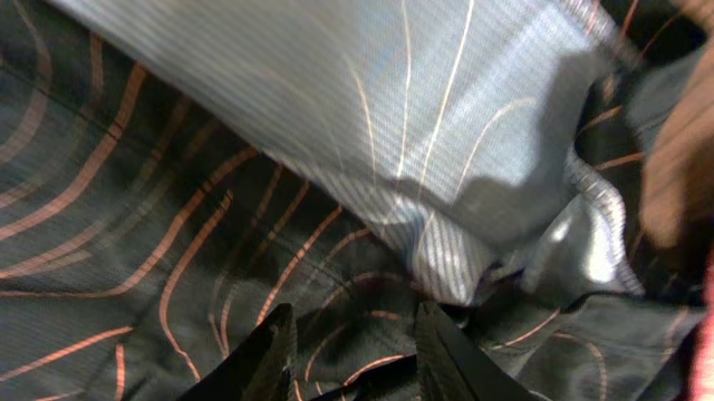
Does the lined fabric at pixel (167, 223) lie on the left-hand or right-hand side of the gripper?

That's left.

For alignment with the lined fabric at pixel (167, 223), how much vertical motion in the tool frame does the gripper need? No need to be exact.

Approximately 21 mm up.

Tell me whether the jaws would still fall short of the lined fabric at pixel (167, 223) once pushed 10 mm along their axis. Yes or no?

yes

